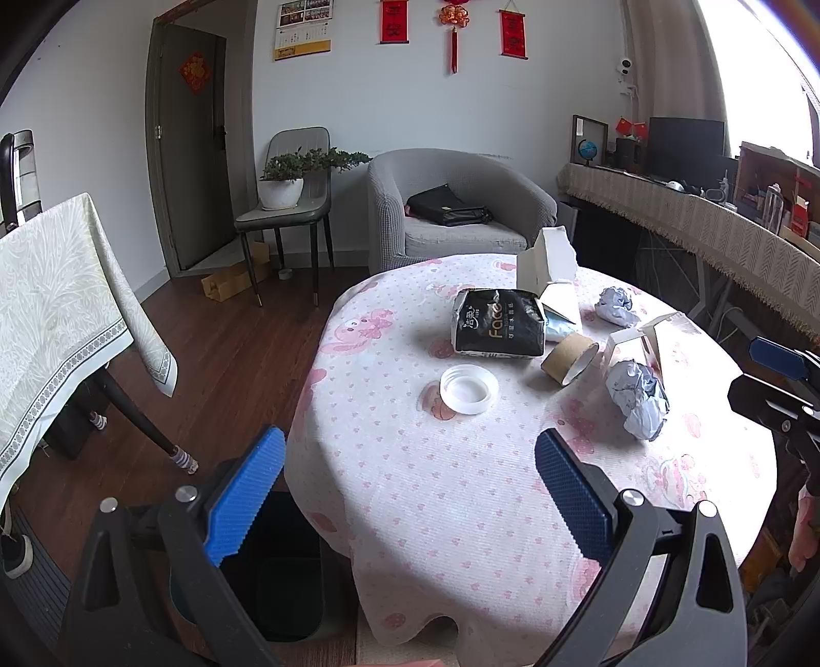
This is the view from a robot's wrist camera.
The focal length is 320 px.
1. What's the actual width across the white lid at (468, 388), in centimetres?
4.1
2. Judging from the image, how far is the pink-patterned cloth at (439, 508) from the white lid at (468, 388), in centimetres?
9.0
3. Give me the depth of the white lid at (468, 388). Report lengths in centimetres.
21.4
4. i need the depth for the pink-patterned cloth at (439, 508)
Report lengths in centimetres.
14.6
